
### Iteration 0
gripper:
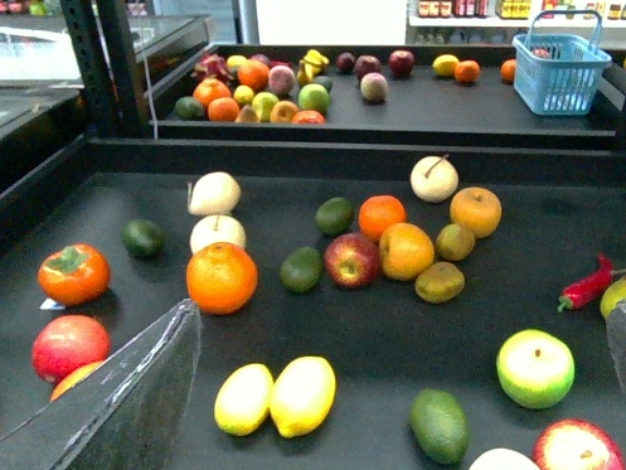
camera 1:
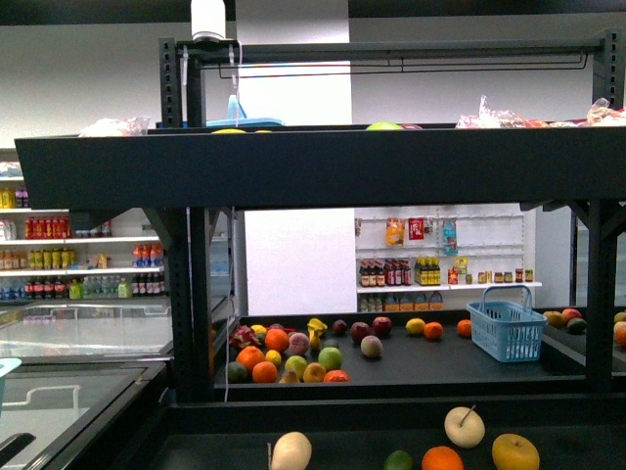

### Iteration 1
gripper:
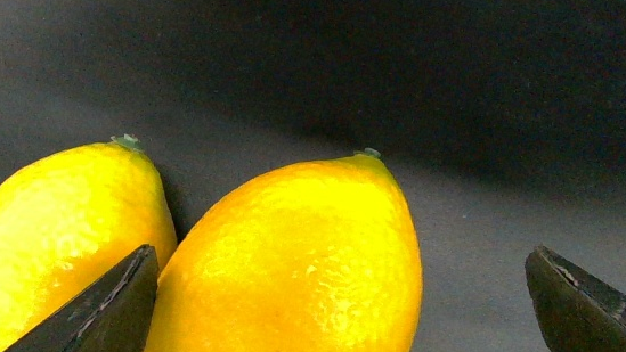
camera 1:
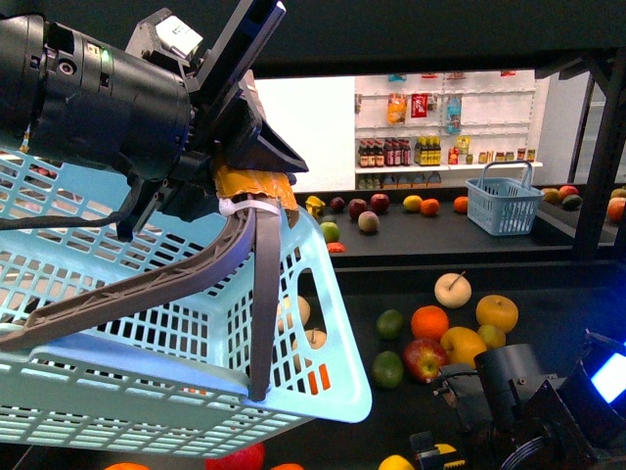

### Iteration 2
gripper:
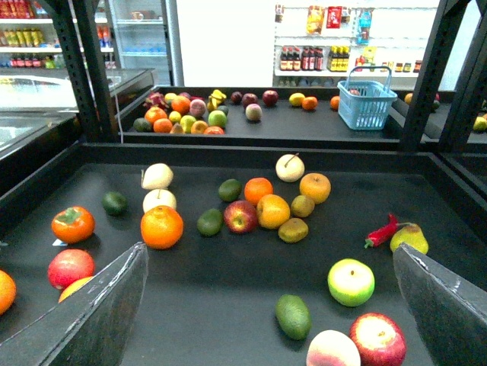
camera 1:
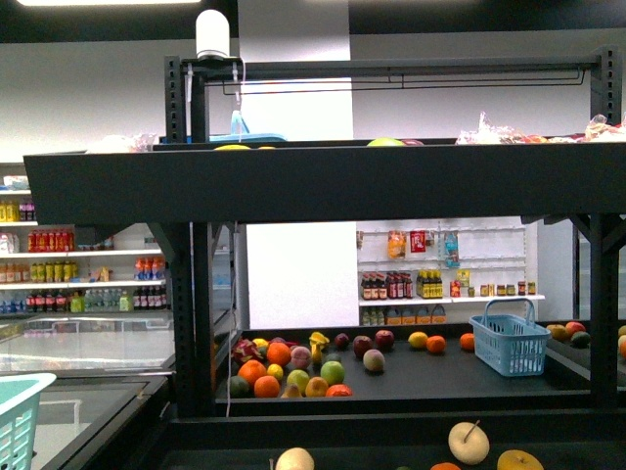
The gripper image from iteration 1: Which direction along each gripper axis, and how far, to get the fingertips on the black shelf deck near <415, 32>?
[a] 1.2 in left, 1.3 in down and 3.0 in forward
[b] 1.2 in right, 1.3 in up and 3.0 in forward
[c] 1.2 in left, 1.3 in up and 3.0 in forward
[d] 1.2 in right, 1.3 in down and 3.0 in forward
b
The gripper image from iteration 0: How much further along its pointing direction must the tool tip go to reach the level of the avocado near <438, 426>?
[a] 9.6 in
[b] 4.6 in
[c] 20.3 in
a
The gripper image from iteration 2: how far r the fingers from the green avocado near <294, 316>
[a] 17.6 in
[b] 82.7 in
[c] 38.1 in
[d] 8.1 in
a
